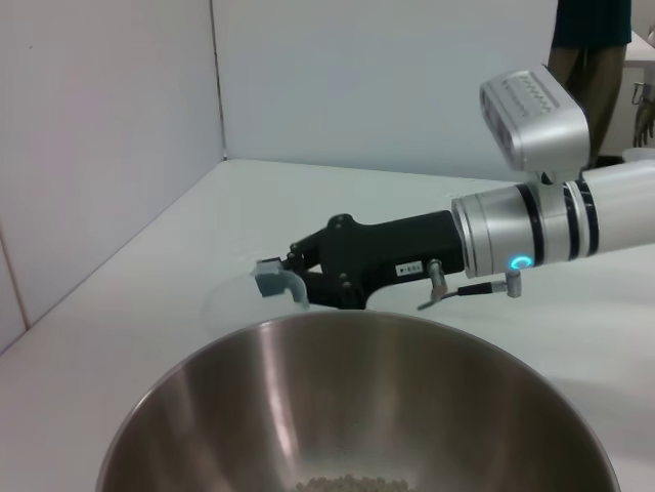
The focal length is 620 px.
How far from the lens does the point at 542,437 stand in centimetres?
31.8

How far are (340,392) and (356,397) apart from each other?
0.010 metres

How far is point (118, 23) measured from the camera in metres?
0.583

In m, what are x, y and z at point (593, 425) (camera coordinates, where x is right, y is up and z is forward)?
(0.180, -0.117, 0.416)

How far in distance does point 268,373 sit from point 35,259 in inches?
10.16

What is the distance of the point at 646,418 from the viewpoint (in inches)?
16.57

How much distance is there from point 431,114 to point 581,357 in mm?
385

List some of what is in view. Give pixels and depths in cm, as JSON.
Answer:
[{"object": "cup", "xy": [247, 301], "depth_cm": 54.8}]

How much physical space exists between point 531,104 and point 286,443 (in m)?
0.242

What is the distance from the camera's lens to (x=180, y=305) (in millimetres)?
545

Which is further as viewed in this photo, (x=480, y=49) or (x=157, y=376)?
(x=480, y=49)

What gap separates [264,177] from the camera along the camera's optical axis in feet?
2.603

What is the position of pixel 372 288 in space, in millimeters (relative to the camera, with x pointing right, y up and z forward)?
(35, -27, 425)

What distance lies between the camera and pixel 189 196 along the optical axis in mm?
746

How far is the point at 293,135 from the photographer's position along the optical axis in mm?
820

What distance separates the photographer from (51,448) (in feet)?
1.334

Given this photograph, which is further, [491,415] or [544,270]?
[544,270]

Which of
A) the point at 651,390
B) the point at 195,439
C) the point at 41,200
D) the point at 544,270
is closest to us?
the point at 195,439
